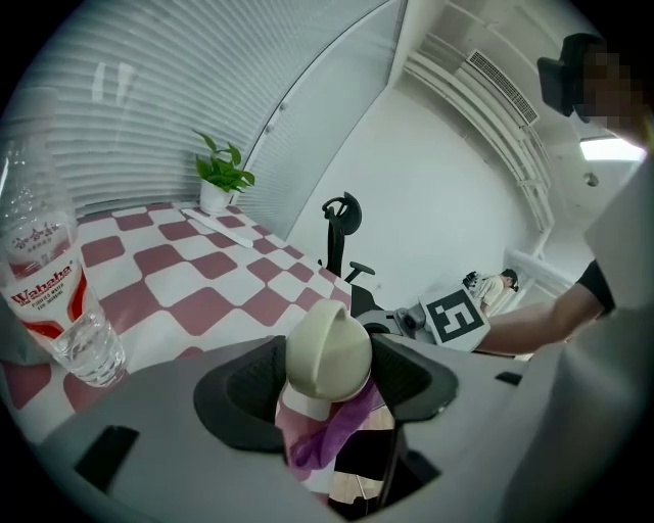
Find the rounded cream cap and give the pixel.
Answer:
(329, 354)

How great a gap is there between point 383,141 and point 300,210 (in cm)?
119.2

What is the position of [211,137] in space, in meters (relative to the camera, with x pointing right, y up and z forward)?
(-0.356, 0.373, 0.327)

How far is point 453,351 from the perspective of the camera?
6.3cm

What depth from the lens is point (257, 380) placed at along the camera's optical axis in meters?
0.067

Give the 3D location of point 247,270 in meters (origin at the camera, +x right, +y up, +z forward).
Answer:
(-0.178, -0.024, 0.319)

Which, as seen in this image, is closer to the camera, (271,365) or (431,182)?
(271,365)

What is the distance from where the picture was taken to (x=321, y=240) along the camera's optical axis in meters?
1.784

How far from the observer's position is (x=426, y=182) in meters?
1.474

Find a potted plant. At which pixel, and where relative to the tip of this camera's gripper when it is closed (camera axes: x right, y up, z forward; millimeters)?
(220,180), offset (-300, 269, 232)

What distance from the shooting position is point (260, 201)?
32.62 inches

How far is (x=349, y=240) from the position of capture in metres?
1.780

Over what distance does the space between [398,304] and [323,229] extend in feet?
4.847

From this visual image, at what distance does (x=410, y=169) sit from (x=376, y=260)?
113.9 cm

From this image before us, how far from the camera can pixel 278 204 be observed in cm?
108.2

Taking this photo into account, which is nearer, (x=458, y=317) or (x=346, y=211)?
(x=458, y=317)

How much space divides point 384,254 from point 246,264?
171.8 centimetres

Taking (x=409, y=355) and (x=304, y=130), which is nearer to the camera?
(x=409, y=355)

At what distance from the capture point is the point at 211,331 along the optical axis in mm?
174

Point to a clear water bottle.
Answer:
(49, 291)
